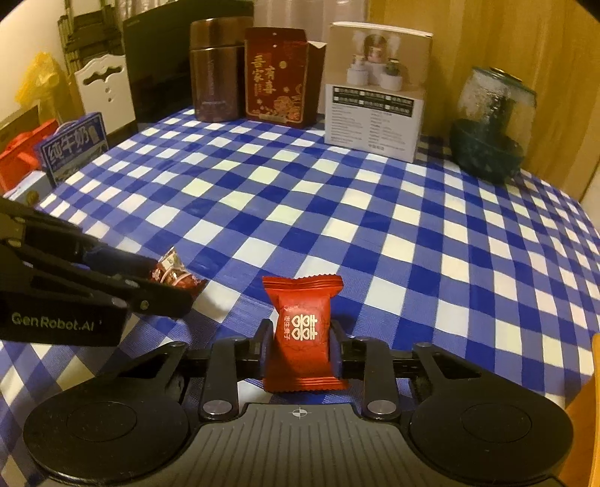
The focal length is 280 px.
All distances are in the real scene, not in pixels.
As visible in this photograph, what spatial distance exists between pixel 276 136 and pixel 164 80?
1.800ft

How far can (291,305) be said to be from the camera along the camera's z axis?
0.442ft

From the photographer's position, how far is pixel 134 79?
65.6 cm

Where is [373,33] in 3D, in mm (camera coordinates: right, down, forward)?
(91, -269, 247)

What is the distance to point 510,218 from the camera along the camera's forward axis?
0.272 metres

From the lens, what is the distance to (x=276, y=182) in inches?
11.73

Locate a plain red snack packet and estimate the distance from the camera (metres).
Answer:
(303, 333), 0.127 metres

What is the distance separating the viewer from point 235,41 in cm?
34.7

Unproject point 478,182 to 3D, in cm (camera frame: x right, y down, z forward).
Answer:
(25.6, -10.8, 32.8)

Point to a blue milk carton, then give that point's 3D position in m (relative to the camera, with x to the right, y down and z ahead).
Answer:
(73, 148), at (-0.645, -0.318, 0.576)

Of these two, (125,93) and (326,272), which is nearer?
(326,272)

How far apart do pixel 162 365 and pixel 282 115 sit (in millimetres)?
421

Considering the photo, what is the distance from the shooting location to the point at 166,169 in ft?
1.044

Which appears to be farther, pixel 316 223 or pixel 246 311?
pixel 316 223

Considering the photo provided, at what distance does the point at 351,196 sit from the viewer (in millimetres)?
283

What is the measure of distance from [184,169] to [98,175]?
0.143 meters

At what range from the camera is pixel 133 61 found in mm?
604

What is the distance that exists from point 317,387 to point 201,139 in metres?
0.385

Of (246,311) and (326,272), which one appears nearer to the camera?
(246,311)
